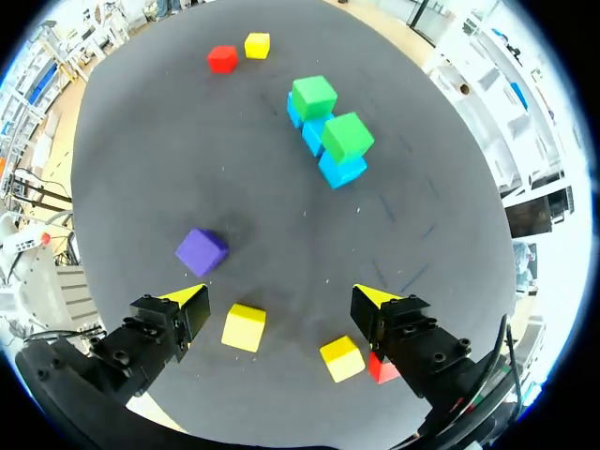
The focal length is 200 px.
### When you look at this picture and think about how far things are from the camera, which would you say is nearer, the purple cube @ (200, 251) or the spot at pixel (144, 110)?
The purple cube @ (200, 251).

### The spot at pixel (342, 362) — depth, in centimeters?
13.0cm.

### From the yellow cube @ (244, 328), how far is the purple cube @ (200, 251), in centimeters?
6.9cm.

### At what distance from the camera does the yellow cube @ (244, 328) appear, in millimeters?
134mm.

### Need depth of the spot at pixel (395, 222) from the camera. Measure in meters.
0.184m.

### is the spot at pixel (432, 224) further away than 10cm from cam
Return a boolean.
True

